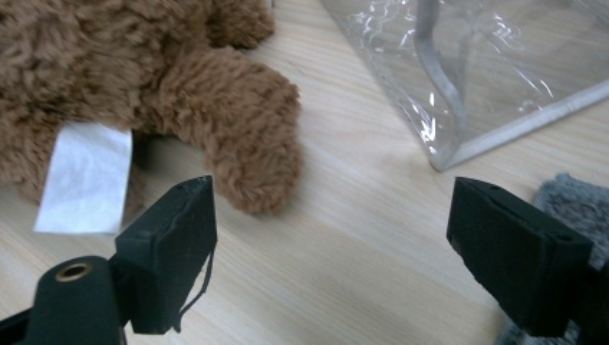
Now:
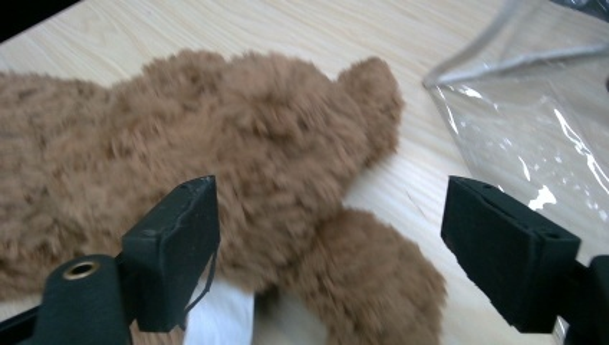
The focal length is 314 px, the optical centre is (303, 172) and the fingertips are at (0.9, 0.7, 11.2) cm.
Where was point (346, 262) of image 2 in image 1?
[198, 73]
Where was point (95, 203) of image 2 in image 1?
out of view
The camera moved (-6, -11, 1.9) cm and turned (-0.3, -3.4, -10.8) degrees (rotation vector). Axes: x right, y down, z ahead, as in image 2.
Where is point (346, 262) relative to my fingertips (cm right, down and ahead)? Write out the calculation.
Same point in image 1: (198, 73)
Lens distortion: small
Without the rotation = (198, 73) rotated by (0.3, 3.4, 10.8) degrees = (238, 57)
Shift in y = 57 - 262 = -205 px
Pixels from centre = 57 - 172 = -115 px
Depth = (focal length · move down - pixels from centre · move ahead) / shift = (314 · (-11) - (-115) · 1.9) / (-205) = (-3454 - (-218.5)) / (-205) = -3235.5 / (-205) = 15.8 cm
Right of the camera = (x - centre x) · depth / focal length = (346 - 303) · 15.8 / 314 = 2.2 cm
Down from the camera = (y - centre y) · depth / focal length = (262 - 172) · 15.8 / 314 = 4.5 cm
From the fingertips = (right, down, depth) - fingertips = (2.2, 4.5, 15.8) - (0.9, 0.7, 11.2) = (1.3, 3.8, 4.6) cm
Would the fingertips close on that exact spot? no
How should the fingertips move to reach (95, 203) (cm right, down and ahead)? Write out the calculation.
Same point in image 1: out of view, so can't triangulate
Estimated depth ≈ 16.9 cm
Right of the camera ≈ -11.4 cm
Down from the camera ≈ 1.7 cm
From the fingertips = (right, down, depth) - fingertips = (-11.4, 1.7, 16.9) - (0.9, 0.7, 11.2) = (-12.3, 1.0, 5.7) cm
Would the fingertips close on that exact spot? no
